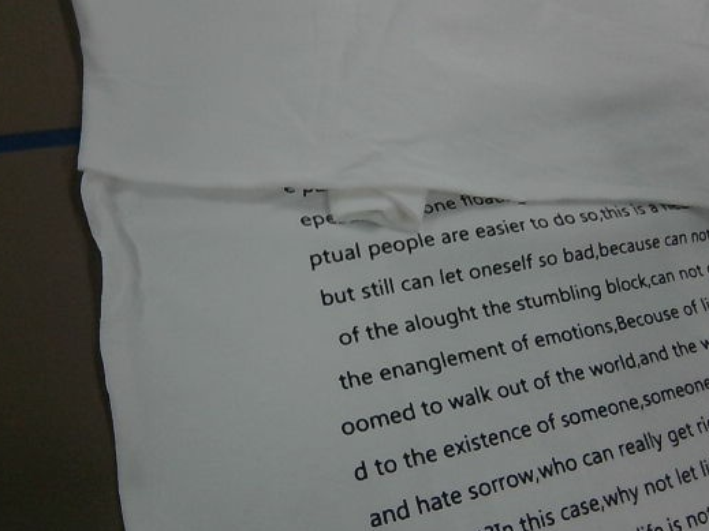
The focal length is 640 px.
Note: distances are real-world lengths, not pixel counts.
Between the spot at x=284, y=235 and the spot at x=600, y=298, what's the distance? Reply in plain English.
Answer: About 19.0cm apart.
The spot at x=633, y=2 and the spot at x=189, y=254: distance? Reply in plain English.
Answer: Approximately 37.5cm.
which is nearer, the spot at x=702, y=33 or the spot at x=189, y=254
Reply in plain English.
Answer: The spot at x=189, y=254 is closest.
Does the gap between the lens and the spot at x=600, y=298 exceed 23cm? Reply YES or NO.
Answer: YES
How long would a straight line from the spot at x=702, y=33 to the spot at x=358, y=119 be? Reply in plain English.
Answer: Roughly 29.2cm in a straight line.
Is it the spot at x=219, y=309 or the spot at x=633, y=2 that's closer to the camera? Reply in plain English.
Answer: The closer one is the spot at x=219, y=309.
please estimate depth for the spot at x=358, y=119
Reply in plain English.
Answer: Maybe 37.1cm.
